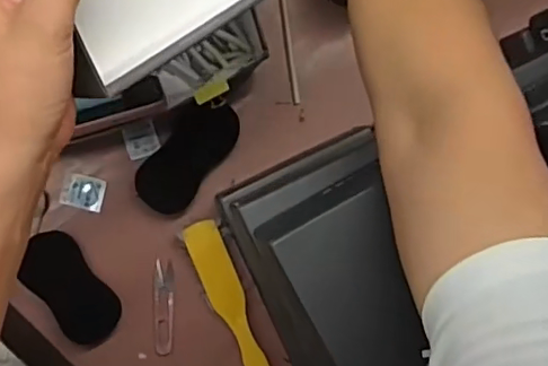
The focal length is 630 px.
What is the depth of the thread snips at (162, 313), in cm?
69.4
